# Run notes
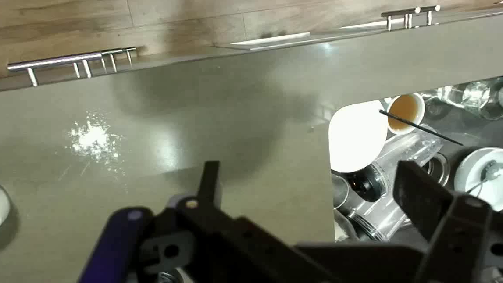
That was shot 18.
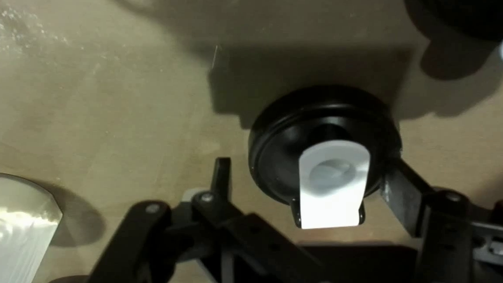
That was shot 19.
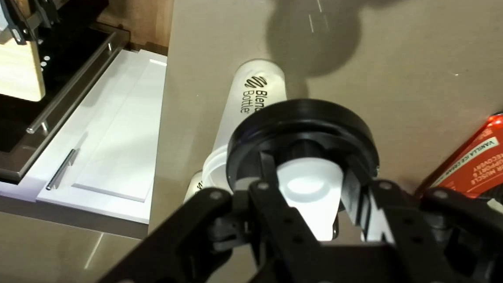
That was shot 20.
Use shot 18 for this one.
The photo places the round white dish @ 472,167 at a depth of 0.754 m.
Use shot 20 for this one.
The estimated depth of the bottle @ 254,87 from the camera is 0.358 m.
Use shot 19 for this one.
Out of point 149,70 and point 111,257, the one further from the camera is point 149,70.
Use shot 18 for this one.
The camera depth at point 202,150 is 0.438 m.
